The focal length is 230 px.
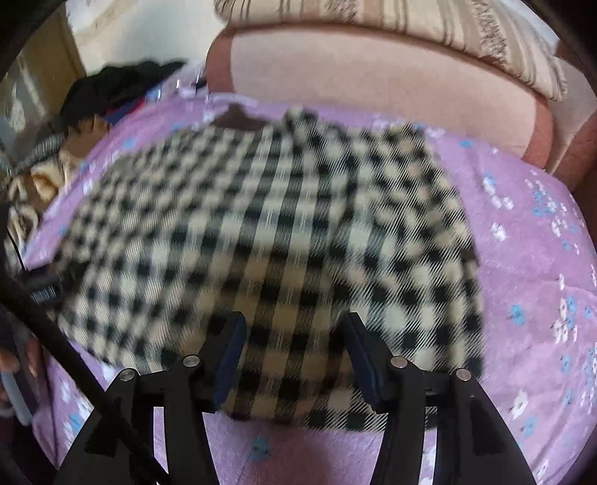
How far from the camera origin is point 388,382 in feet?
0.224

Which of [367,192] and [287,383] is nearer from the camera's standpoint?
[287,383]

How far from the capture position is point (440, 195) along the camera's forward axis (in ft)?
0.553

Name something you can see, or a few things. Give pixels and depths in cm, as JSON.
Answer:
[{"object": "checked garment", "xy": [268, 231], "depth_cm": 16.3}]

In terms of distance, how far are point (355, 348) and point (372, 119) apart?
345mm

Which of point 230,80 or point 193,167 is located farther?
point 230,80

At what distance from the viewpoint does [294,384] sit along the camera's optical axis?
127mm

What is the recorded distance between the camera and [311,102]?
358mm

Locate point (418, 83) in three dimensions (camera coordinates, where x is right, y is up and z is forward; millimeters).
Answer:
(213, 297, 263)

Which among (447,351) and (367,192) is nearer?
(447,351)

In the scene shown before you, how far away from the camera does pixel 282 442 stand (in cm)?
11.0

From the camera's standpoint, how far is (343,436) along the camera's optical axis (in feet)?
0.358

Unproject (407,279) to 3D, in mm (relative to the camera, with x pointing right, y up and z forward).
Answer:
(76, -16, 140)

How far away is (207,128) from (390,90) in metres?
0.308

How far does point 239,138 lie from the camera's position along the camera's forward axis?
9.39 inches

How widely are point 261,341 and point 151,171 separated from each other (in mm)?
225

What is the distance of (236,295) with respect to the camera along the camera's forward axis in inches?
5.81

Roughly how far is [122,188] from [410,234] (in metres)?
0.305
